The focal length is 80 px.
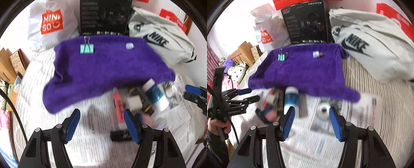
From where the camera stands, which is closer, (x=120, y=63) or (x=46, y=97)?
(x=46, y=97)

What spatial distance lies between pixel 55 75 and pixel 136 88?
18.6 cm

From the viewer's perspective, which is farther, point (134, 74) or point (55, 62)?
point (134, 74)

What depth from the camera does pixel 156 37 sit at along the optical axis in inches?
8.89

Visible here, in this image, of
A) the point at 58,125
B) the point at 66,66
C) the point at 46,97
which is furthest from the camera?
the point at 66,66

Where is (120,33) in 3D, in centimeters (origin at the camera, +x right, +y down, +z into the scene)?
(9.0, -27.4, 30.7)

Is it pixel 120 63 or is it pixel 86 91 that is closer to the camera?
pixel 86 91

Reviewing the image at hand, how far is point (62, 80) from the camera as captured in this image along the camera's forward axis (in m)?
0.148

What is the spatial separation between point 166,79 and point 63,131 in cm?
29.3

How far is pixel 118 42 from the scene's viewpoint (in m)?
0.266

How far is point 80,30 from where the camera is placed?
0.913ft

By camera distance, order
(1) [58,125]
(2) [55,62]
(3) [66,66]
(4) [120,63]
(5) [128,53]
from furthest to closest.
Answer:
1. (5) [128,53]
2. (4) [120,63]
3. (3) [66,66]
4. (2) [55,62]
5. (1) [58,125]

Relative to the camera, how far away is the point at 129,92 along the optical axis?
178 millimetres

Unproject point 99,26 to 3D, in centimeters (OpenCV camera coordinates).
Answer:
(-1.3, -27.7, 26.7)

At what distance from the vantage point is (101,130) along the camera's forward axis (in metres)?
0.138

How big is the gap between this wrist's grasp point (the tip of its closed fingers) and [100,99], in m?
0.040

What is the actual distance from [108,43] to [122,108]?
0.777 feet

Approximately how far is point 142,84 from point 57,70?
0.202 m

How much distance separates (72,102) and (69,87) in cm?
3.5

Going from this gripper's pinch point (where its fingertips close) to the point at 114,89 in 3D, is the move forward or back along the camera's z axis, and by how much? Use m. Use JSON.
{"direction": "forward", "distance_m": 0.041}

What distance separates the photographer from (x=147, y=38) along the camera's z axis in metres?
0.259

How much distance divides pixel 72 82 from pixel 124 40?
0.255 metres

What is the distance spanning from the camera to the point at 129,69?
0.682ft

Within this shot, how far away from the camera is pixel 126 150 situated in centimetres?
11.7

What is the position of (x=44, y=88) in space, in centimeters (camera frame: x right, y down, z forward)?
(-11.5, -0.3, 12.8)

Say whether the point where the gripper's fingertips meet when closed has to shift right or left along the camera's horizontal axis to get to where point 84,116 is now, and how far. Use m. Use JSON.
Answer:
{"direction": "left", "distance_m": 0.035}

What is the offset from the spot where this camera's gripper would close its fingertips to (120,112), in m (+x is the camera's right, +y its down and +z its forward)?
(0.035, 0.009, 0.017)
